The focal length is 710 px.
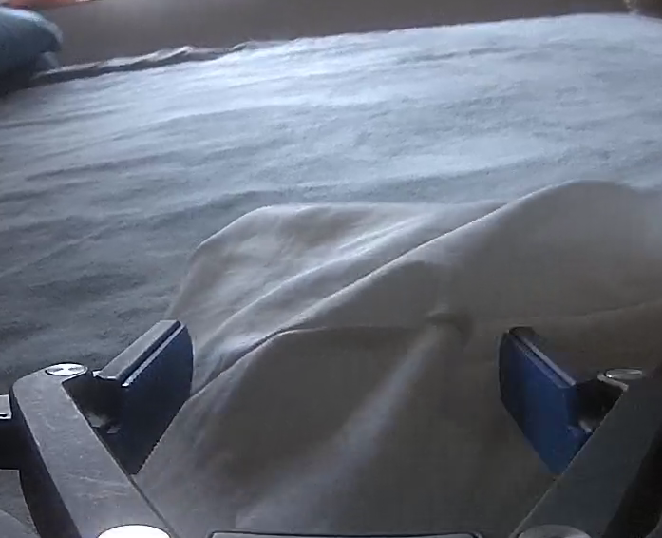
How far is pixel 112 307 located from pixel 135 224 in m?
0.12

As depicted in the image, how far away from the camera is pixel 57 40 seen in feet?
4.29

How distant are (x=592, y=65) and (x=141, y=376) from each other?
81.7cm

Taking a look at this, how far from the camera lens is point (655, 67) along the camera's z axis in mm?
767

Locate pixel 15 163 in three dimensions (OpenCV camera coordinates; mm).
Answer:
(-316, -99, 660)

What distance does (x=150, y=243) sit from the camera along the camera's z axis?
44.5 cm

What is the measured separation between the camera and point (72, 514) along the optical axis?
2.73 inches

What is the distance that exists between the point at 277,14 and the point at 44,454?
2046mm

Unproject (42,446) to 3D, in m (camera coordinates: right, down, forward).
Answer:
(-0.036, 0.023, 0.083)

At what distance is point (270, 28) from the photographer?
199.3cm

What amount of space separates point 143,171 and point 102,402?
1.634 ft

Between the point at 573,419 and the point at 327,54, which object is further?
the point at 327,54

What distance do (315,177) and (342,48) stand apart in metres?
0.64

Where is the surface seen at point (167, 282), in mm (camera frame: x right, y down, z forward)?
(-91, 9, 394)

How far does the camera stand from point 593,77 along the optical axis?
746 mm

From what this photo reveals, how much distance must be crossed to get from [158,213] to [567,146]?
1.015 ft

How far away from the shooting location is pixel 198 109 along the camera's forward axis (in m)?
0.78

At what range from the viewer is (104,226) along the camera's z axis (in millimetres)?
478

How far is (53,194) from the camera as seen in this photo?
1.826ft
